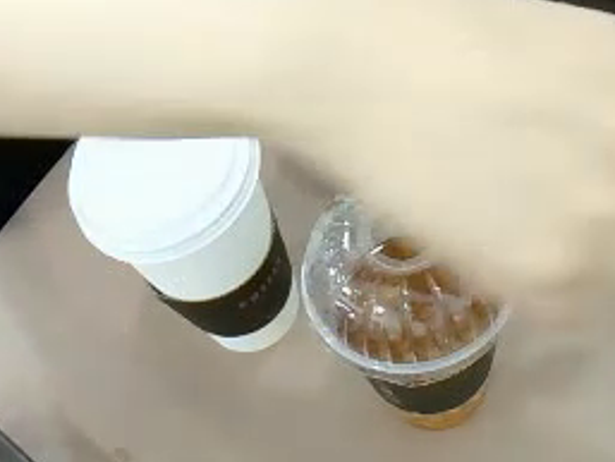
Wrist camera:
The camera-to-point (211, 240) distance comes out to 389 mm.
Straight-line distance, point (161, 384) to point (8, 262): 158 mm.
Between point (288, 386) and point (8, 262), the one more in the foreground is point (288, 386).
